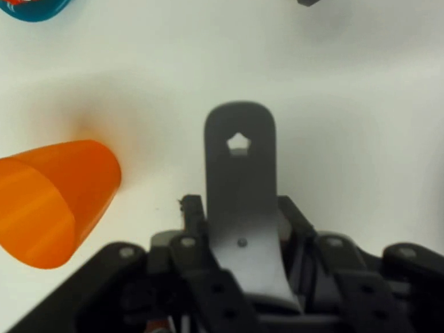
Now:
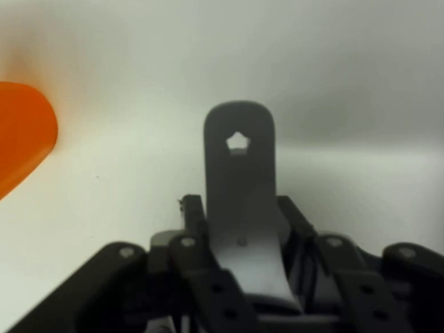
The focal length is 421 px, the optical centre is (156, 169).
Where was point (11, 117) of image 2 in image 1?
[89, 170]
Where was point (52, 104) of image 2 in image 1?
[114, 153]
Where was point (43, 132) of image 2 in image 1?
[111, 176]
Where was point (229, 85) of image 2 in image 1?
hidden
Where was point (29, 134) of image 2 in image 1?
[103, 181]
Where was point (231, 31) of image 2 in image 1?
[254, 85]
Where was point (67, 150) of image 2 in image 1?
[129, 187]
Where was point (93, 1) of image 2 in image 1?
[141, 72]
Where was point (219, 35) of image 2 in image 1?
[244, 89]
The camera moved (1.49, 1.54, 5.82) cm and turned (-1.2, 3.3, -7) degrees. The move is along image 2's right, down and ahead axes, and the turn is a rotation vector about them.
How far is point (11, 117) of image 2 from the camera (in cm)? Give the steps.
Same point in image 1: (89, 170)
Lens distortion: small
With the camera's turn undone = (89, 170) rotated by (1.2, -3.3, 7) degrees = (65, 151)
Parallax in x = 65 - 11 = 54 px
Pixels from centre = 65 - 156 = -91 px
Depth = (focal length · move right - pixels from centre · move ahead) / parallax = (421 · 1.49 - (-91) · 5.82) / 54 = (627.29 - (-529.62)) / 54 = 1156.91 / 54 = 21.4 cm
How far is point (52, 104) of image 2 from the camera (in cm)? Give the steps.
Same point in image 1: (114, 153)
Lens distortion: small
With the camera's turn undone = (114, 153) rotated by (1.2, -3.3, 7) degrees = (92, 137)
Parallax in x = 92 - 52 = 40 px
Pixels from centre = 92 - 156 = -64 px
Depth = (focal length · move right - pixels from centre · move ahead) / parallax = (421 · 1.49 - (-64) · 5.82) / 40 = (627.29 - (-372.48)) / 40 = 999.77 / 40 = 25.0 cm
